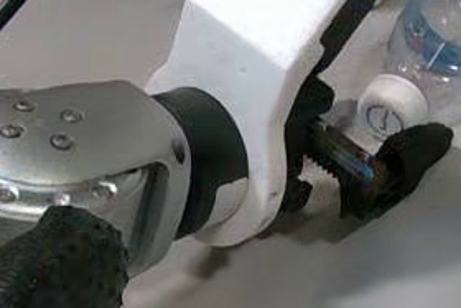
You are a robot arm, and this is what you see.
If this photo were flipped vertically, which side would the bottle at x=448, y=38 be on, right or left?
Right
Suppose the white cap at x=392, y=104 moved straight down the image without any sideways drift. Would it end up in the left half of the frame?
No
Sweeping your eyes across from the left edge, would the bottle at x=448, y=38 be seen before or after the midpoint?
After
